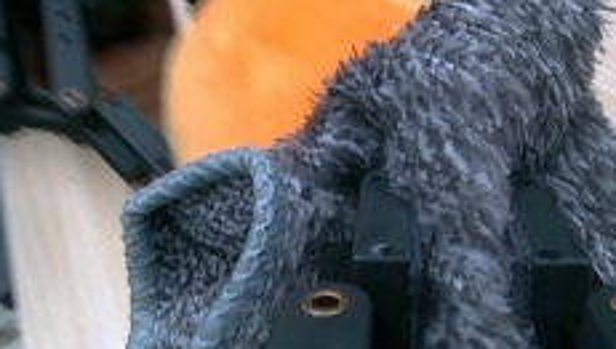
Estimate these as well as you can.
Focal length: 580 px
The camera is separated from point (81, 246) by 264 mm.
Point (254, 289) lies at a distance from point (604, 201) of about 58 mm.
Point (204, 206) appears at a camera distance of 101 mm.
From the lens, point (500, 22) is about 92 mm away.
